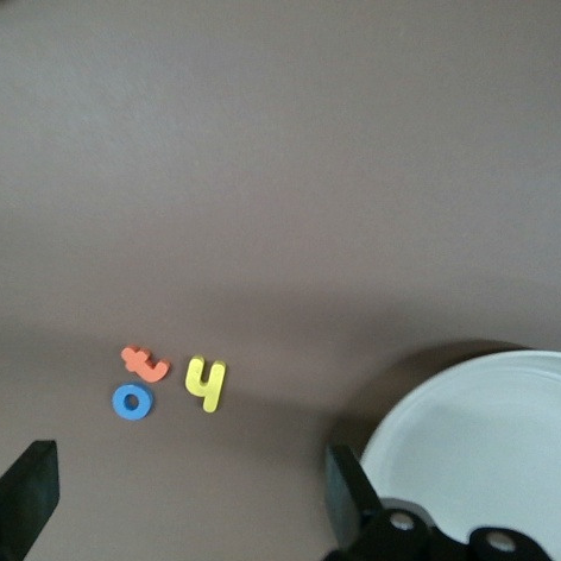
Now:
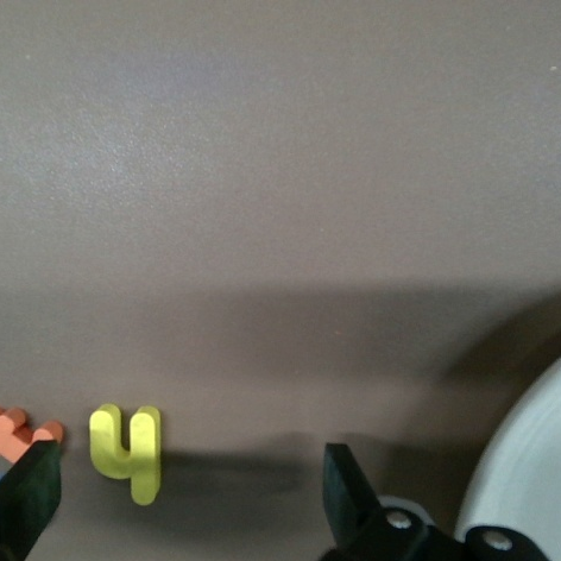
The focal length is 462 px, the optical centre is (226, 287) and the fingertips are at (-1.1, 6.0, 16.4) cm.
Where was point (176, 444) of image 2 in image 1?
[232, 383]
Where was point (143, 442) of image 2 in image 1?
[216, 379]
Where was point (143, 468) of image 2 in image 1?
[212, 393]
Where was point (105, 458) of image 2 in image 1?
[193, 383]
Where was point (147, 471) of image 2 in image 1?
[215, 394]
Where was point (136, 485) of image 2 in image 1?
[207, 401]
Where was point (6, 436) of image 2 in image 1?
[141, 363]
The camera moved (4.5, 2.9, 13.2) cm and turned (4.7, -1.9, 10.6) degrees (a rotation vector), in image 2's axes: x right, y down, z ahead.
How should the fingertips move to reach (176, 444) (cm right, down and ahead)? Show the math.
Match in image 1: (232, 383)
Lens distortion: small
Corrected for the turn = (232, 383) rotated by (-4.7, 1.9, -10.6) degrees = (269, 419)
Shift in x = 269 − 176 = 93 px
Pixels from centre = 269 − 226 = 43 px
Depth = (focal length × move right − pixels from centre × move ahead) ÷ shift = (462 × 4.5 − 43 × 13.2) ÷ 93 = (2079 − 567.6) ÷ 93 = 1511.4 ÷ 93 = 16.3 cm
Right of the camera = (x − centre x) × depth ÷ focal length = (176 − 226) × 16.3 ÷ 462 = -1.8 cm
Down from the camera = (y − centre y) × depth ÷ focal length = (444 − 287) × 16.3 ÷ 462 = 5.5 cm
From the fingertips = (right, down, depth) − fingertips = (-1.8, 5.5, 16.3) − (-1.1, 6.0, 16.4) = (-0.7, -0.5, -0.1) cm
Would closing now pinch that exact spot? yes
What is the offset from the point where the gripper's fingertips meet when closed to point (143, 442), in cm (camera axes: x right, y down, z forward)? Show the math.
Match in image 1: (216, 379)
Lens distortion: small
Corrected for the turn = (216, 379) rotated by (-4.7, 1.9, -10.6) degrees = (252, 418)
Shift in x = 252 − 143 = 109 px
Pixels from centre = 252 − 226 = 26 px
Depth = (focal length × move right − pixels from centre × move ahead) ÷ shift = (462 × 4.5 − 26 × 13.2) ÷ 109 = (2079 − 343.2) ÷ 109 = 1735.8 ÷ 109 = 15.9 cm
Right of the camera = (x − centre x) × depth ÷ focal length = (143 − 226) × 15.9 ÷ 462 = -2.9 cm
Down from the camera = (y − centre y) × depth ÷ focal length = (442 − 287) × 15.9 ÷ 462 = 5.3 cm
From the fingertips = (right, down, depth) − fingertips = (-2.9, 5.3, 15.9) − (-1.1, 6.0, 16.4) = (-1.8, -0.7, -0.5) cm
Would closing now pinch that exact spot? yes
